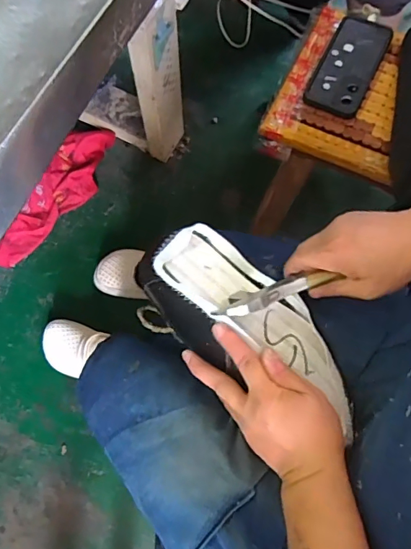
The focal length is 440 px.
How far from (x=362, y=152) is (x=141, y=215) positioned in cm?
62.5

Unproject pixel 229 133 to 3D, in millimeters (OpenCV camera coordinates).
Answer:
(59, -380, 1207)

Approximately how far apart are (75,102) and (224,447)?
355 millimetres

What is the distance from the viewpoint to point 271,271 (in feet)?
1.596

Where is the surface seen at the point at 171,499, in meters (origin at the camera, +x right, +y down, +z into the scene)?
(-0.035, 0.218, 0.424)

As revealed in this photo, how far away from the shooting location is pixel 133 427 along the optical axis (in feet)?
1.519

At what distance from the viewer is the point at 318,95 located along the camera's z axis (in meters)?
0.655

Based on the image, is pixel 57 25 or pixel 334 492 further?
pixel 57 25

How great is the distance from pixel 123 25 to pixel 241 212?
0.776 m

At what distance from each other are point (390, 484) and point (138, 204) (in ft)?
3.015

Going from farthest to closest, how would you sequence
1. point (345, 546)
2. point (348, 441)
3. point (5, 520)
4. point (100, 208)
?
point (100, 208), point (5, 520), point (348, 441), point (345, 546)

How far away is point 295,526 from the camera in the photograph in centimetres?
35.0

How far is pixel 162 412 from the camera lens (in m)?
0.458

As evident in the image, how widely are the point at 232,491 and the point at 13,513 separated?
0.739 m

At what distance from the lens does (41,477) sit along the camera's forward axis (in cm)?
93.1

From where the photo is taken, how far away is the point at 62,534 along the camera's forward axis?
2.954 feet

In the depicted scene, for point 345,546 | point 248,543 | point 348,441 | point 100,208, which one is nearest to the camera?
point 345,546

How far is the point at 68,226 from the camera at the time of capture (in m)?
1.096

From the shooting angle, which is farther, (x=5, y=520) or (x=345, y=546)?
(x=5, y=520)

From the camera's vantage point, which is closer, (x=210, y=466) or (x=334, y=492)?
(x=334, y=492)

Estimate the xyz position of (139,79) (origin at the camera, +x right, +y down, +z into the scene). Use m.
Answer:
(-0.128, -0.367, 0.835)

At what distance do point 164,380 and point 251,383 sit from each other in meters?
0.120

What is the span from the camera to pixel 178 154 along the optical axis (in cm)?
116.1
